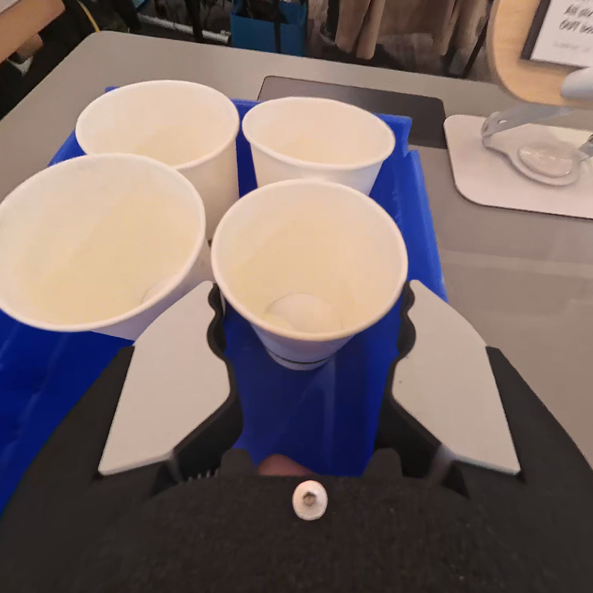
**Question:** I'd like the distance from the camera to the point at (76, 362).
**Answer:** 183 mm

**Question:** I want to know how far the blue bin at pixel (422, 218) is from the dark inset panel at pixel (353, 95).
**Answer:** 339 mm

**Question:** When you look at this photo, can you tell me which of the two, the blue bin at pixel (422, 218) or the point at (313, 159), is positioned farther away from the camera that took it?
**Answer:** the point at (313, 159)

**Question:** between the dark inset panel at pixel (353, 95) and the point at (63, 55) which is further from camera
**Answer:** the point at (63, 55)

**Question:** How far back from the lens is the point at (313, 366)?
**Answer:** 205 mm

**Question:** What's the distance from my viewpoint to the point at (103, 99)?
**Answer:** 181 mm

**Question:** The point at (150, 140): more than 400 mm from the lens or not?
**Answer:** nope

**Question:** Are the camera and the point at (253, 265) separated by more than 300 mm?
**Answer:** nope

